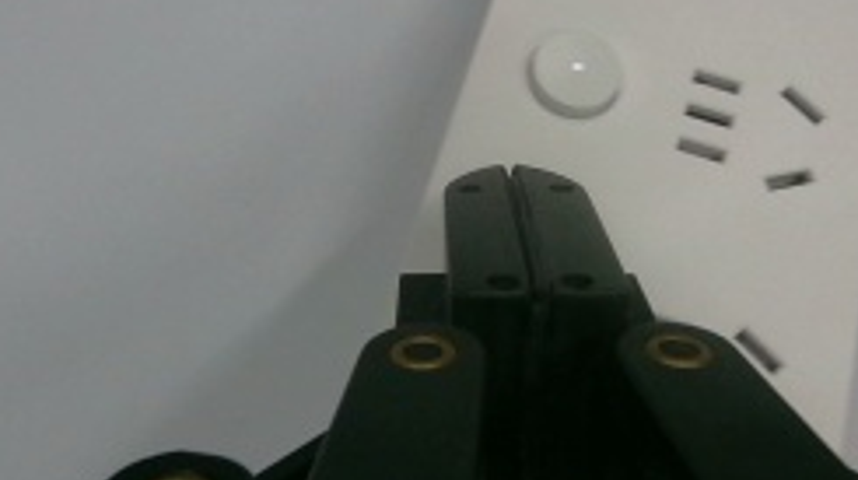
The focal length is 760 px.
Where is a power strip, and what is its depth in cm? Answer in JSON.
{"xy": [681, 78], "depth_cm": 12.5}
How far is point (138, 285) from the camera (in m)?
0.14
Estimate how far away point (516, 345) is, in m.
0.08
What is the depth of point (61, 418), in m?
0.13
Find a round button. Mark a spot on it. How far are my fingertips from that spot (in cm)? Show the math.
Where the fingertips would meet: pixel (489, 237), depth ≈ 10.8 cm
Round button: pixel (576, 64), depth ≈ 12.3 cm
Ahead = object depth - fingertip depth = 12.3 - 10.8 = 1.5 cm
Right of the fingertips ≈ 1.5 cm
Down from the fingertips ≈ -2.9 cm
Total distance = √(ahead² + right² + down²) = √(1.5² + 1.5² + (-2.9)²) = 3.6 cm
